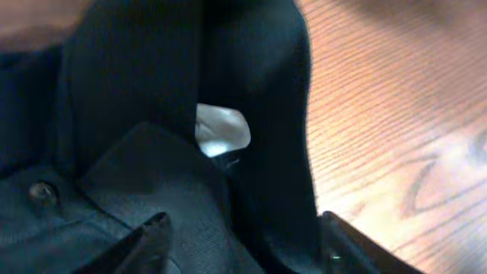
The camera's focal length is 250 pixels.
Prompt: In this picture, the dark garment near (154, 56) is left of the gripper or right?
Response: left

Prompt: What's the distance to the dark garment near (154, 56) from the camera position?
Response: approximately 5.8 inches

Prompt: The dark garment near (154, 56) relative to the end effector axis, up/down, as seen from the wrist camera?
Response: 2.0 inches up

